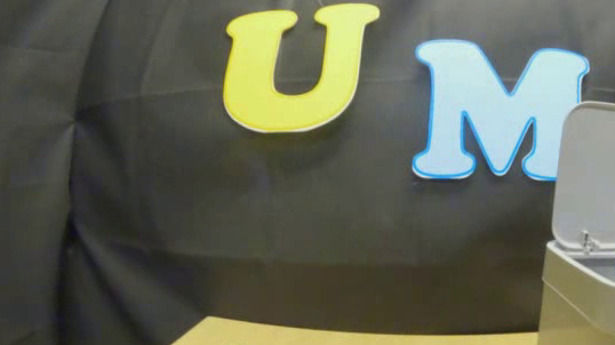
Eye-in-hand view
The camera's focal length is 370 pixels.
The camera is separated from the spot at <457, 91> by 690 millimeters.
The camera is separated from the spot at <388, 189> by 721 millimeters.
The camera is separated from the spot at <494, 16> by 687 millimeters.
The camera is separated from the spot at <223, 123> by 790 millimeters.
